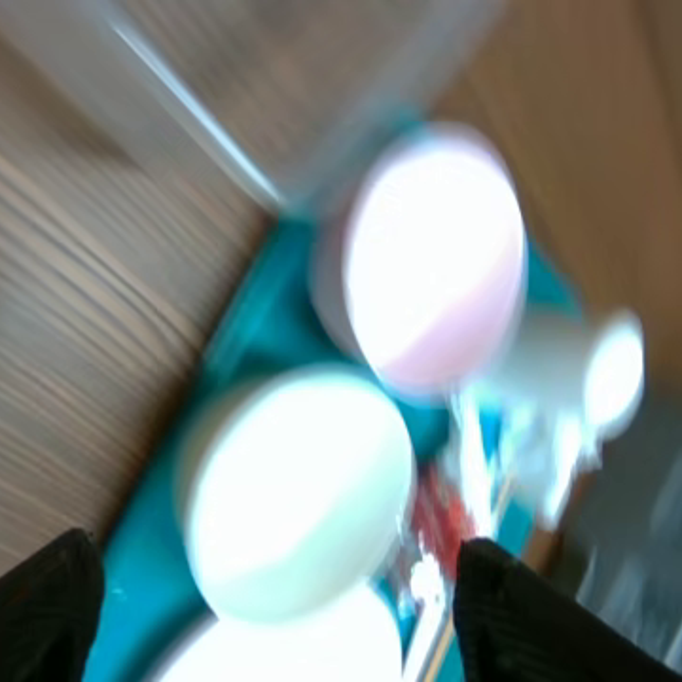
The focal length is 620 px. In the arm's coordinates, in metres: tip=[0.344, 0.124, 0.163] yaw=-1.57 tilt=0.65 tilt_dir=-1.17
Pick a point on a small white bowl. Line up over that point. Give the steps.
Small white bowl: at (298, 457)
Going straight down, the gripper lands at: (16, 347)
Gap right in the image ≈ 0.125 m
Gap up in the image ≈ -0.070 m
Image right, in the arm's axes = (cos(yaw), sin(yaw)) = (cos(-1.57), sin(-1.57)) = (0.001, -1.000)
Image up, in the arm's axes = (-sin(yaw), cos(yaw)) = (1.000, 0.001)
Move = gap right × image right + gap up × image up = 0.125 × (0.001, -1.000) + (-0.070) × (1.000, 0.001) = (-0.070, -0.125) m
New position = tip + move = (0.344, 0.124) + (-0.070, -0.125) = (0.274, -0.001) m
Length of the move = √((-0.070)² + (-0.125)²) = 0.143 m
Already lined up (within 0.02 m)? 0.143 ≥ 0.02, so no
